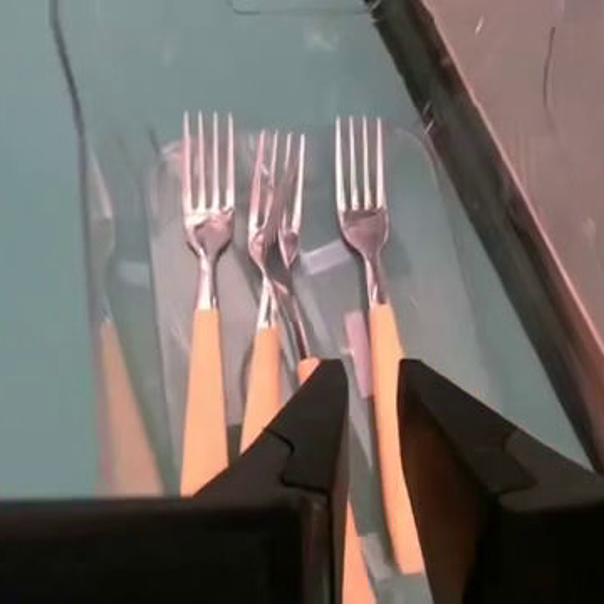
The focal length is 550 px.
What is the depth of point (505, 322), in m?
0.265
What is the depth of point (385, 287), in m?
0.260
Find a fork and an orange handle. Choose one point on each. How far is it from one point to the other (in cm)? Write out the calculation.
Fork: at (207, 203), depth ~ 26.1 cm
Orange handle: at (386, 351), depth ~ 24.3 cm
Offset in the image plane ~ 10.8 cm
Depth offset = 26.1 - 24.3 = 1.8 cm
Straight-line distance = sqrt(offset in the image plane**2 + depth offset**2) = sqrt(10.8**2 + 1.8**2) = 10.9 cm
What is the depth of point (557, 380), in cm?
25.9
